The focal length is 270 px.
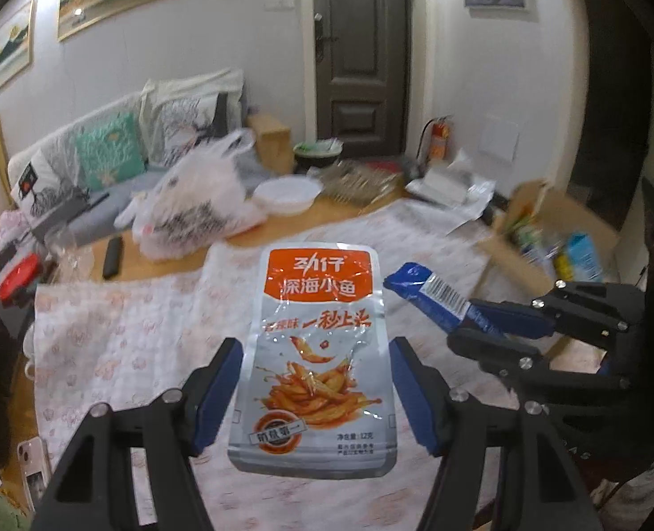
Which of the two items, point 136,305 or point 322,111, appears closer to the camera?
point 136,305

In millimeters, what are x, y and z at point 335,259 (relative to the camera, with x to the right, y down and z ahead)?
(5, -4, 156)

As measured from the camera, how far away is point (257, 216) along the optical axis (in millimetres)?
481

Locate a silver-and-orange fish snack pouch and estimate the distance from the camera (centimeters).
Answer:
(316, 351), 12.0 centimeters

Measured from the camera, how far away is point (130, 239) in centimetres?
49.1

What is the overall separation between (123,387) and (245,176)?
3.117 ft

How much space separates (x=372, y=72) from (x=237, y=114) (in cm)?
118.3

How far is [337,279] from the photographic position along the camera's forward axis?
0.15 meters

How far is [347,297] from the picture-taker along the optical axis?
14.0cm

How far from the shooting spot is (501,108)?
131.4 centimetres

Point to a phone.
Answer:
(32, 462)

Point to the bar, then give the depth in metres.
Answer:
[424,286], 0.150 metres

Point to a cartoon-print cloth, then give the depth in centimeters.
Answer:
(138, 325), 31.5 centimeters

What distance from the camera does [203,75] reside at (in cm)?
116.9

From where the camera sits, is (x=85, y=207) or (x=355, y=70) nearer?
(x=85, y=207)

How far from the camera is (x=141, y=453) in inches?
6.74

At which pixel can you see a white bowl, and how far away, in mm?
(286, 193), 557 mm

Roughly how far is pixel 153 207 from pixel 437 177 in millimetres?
523

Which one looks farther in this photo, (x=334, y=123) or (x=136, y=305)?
(x=334, y=123)

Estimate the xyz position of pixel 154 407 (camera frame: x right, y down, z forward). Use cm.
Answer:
(-5.3, 4.4, 6.3)

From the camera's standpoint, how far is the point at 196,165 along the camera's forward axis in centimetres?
36.2

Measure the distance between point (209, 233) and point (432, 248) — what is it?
1.250ft

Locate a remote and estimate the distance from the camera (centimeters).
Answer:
(111, 258), 42.1 centimeters
